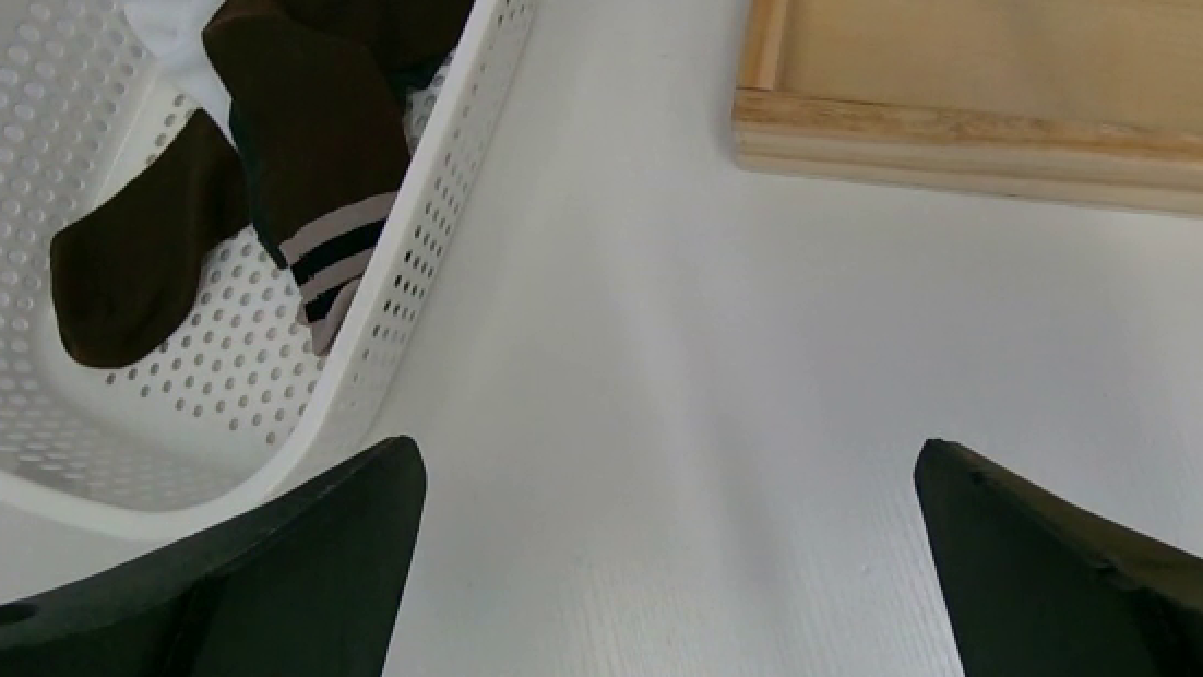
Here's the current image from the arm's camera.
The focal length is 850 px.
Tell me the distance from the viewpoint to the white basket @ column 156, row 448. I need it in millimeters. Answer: I'd say 409 mm.
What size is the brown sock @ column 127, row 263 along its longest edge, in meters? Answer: Best guess, 0.118 m.
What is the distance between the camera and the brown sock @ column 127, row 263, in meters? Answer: Estimated at 0.426 m.
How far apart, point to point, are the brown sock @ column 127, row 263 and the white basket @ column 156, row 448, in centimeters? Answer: Approximately 9.7 cm.
